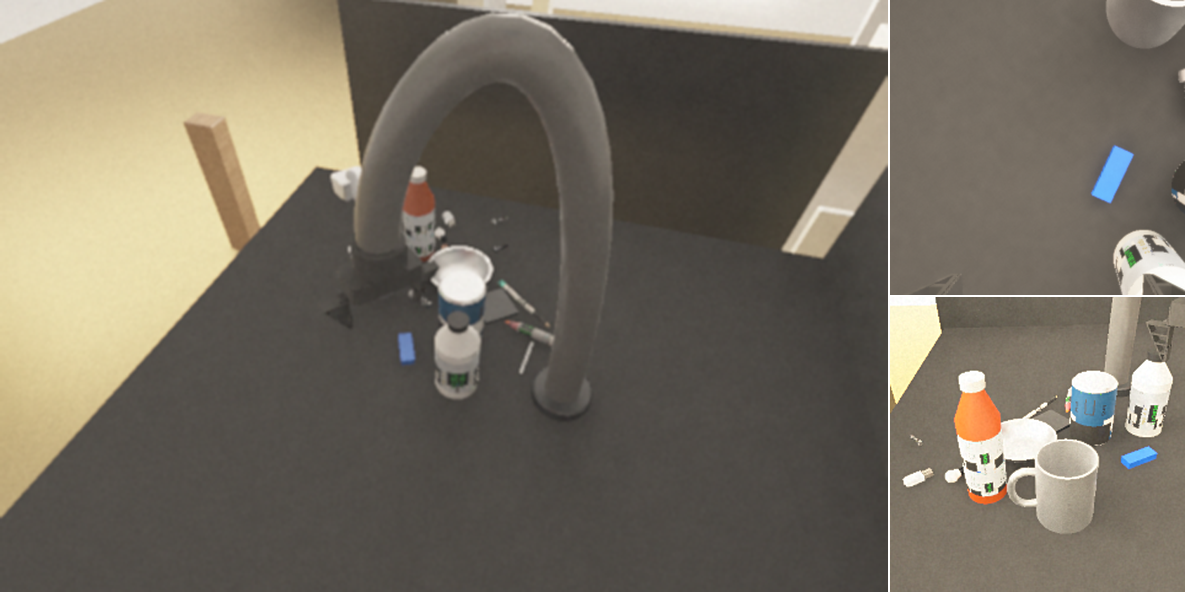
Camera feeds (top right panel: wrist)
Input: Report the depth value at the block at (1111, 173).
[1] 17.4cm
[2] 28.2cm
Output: 2
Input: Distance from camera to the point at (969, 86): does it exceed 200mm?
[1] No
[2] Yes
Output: 2
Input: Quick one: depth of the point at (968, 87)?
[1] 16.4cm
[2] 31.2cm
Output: 2
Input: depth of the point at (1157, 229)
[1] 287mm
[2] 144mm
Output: 1
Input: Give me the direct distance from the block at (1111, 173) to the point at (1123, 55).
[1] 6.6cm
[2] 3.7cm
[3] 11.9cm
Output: 3
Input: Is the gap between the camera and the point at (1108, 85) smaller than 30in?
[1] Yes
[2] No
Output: 1
